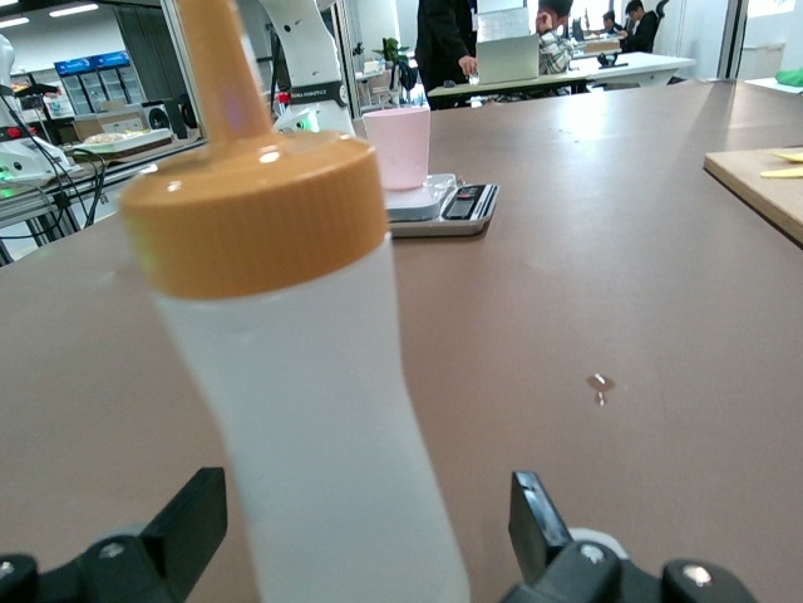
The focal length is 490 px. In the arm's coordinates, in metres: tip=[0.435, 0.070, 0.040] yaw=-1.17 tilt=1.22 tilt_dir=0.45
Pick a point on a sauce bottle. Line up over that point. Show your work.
Sauce bottle: pixel (301, 377)
Going straight down, the gripper lands at: (394, 570)
Error right in the image ~ 0.000 m
Error up in the image ~ -0.040 m (measured in the arm's xy plane; from this camera angle, the point appears above the landing spot)
Image right, in the arm's axes = (cos(yaw), sin(yaw)) = (cos(-1.17), sin(-1.17)) = (0.390, -0.921)
Image up, in the arm's axes = (-sin(yaw), cos(yaw)) = (0.921, 0.390)
Move = error right * image right + error up * image up = 0.000 * (0.390, -0.921) + (-0.040) * (0.921, 0.390) = (-0.037, -0.016) m
Goal = tip + move = (0.435, 0.070) + (-0.037, -0.016) = (0.398, 0.054) m
Distance to move = sqrt((-0.037)**2 + (-0.016)**2) = 0.040 m
Lined up already (within 0.02 m)? 0.040 >= 0.02, so no
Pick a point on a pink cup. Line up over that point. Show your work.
Pink cup: pixel (398, 146)
Going straight down, the gripper lands at: (394, 570)
Error right in the image ~ 0.016 m
Error up in the image ~ 0.431 m
Image right, in the arm's axes = (cos(yaw), sin(yaw)) = (cos(-1.17), sin(-1.17)) = (0.390, -0.921)
Image up, in the arm's axes = (-sin(yaw), cos(yaw)) = (0.921, 0.390)
Move = error right * image right + error up * image up = 0.016 * (0.390, -0.921) + 0.431 * (0.921, 0.390) = (0.403, 0.153) m
Goal = tip + move = (0.435, 0.070) + (0.403, 0.153) = (0.838, 0.223) m
Distance to move = sqrt(0.403**2 + 0.153**2) = 0.431 m
Lined up already (within 0.02 m)? 0.431 >= 0.02, so no
